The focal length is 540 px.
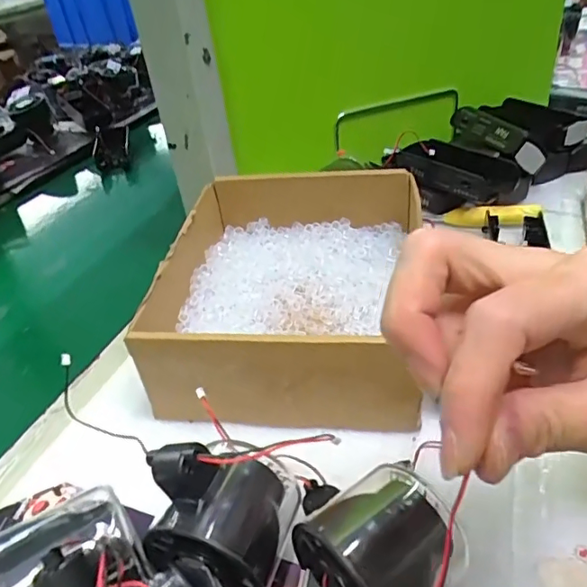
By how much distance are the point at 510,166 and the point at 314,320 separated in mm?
223

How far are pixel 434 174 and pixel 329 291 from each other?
0.514 feet

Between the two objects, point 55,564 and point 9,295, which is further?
point 9,295

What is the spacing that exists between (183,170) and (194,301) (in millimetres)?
141

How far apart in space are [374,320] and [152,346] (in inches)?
6.25

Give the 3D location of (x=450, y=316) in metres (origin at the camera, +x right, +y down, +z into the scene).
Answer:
(0.048, 0.007, 0.166)

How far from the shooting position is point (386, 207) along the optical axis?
454 mm

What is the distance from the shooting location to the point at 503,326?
0.441ft

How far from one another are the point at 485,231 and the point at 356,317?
148 millimetres

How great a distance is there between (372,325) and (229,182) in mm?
177

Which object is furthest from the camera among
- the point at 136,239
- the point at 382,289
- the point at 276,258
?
the point at 136,239

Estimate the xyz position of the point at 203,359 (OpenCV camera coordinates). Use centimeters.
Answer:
(-5.1, 3.7, 30.3)

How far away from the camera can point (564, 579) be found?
240 millimetres

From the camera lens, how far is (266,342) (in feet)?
0.951

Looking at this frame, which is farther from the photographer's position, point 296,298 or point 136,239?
point 136,239

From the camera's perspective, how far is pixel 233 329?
0.383 meters

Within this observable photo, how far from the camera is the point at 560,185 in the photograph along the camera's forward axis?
530 millimetres

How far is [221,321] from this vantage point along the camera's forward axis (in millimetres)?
385

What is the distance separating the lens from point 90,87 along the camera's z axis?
0.898m

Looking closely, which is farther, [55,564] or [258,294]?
[258,294]

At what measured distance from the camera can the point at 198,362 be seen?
30.5 centimetres

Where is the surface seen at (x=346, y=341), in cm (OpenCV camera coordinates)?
(2.7, 2.5, 28.0)

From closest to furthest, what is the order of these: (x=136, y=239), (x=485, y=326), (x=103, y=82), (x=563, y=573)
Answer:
(x=485, y=326) < (x=563, y=573) < (x=136, y=239) < (x=103, y=82)
